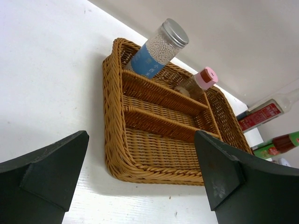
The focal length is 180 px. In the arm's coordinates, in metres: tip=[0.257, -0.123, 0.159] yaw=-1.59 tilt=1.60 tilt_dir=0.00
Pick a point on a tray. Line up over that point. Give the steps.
Tray: pixel (112, 116)
Where the gripper would land: (76, 186)
Offset right in the picture ≈ 0.016 m
Offset up in the picture ≈ 0.101 m
Picture right, in the arm's axes = (cos(yaw), sin(yaw)) = (cos(-1.59), sin(-1.59)) = (-0.019, -1.000)
Picture up, in the arm's axes = (-sin(yaw), cos(yaw)) = (1.000, -0.019)
Move = offset right * picture right + offset up * picture up = 0.016 * (-0.019, -1.000) + 0.101 * (1.000, -0.019) = (0.101, -0.018) m
Goal = tip + move = (0.257, -0.123) + (0.101, -0.018) = (0.358, -0.141) m
Distance to move = sqrt(0.101^2 + (-0.018)^2) = 0.103 m
Lined up already (within 0.02 m)? 0.103 >= 0.02, so no
